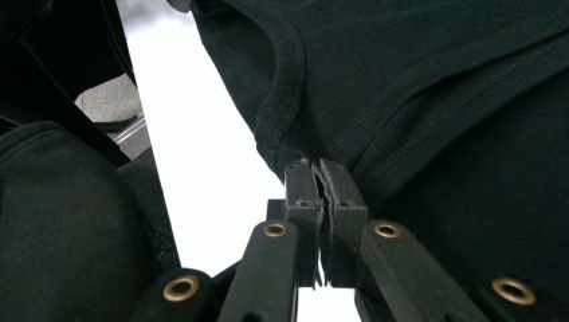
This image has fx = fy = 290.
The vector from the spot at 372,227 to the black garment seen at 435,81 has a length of 3.7 in.
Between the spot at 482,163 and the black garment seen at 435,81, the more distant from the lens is the black garment seen at 435,81.
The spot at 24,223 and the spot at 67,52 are 45.4 in apart.
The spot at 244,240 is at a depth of 6.1 in.
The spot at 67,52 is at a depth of 42.8 in.
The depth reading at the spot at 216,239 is 6.4 in.
